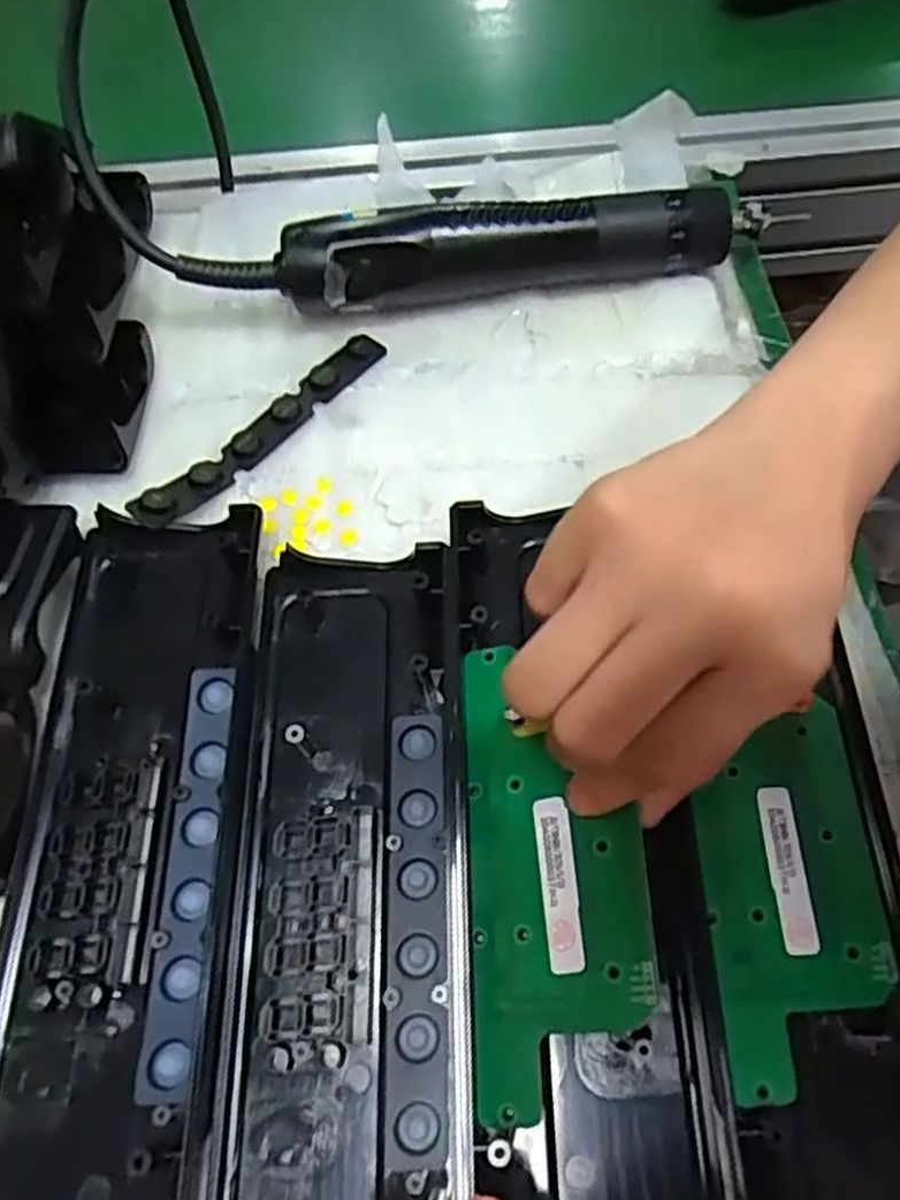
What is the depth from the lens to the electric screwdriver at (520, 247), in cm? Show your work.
Opposite edges: (274, 271), (769, 221)
Real size parallel to the image plane ≈ 21.9 cm
Apparent size = sqrt((769 - 274)^2 + (271 - 221)^2) = 498 px
Focal length ≈ 800 px
Depth = focal length * real size / apparent size = 800 * 21.9 / 498 = 35.2 cm
